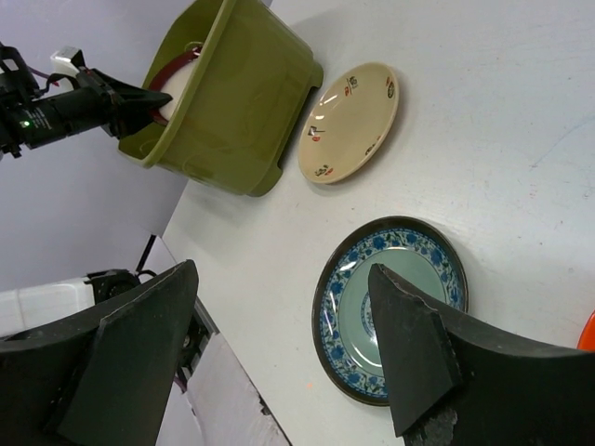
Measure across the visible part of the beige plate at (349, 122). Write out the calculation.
Real span ≈ 15.0 cm
Edges: (305, 176), (392, 70)
Apparent span = √((392 - 305)² + (176 - 70)²) = 137 px
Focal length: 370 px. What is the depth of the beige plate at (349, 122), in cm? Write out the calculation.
Depth = focal length × real span / apparent span = 370 × 15.0 / 137 = 40.5 cm
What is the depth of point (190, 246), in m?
0.69
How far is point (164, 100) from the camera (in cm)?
56.1
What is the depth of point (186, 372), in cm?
54.0
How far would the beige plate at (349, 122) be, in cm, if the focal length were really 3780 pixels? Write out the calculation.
Depth = focal length × real span / apparent span = 3780 × 15.0 / 137 = 413.9 cm
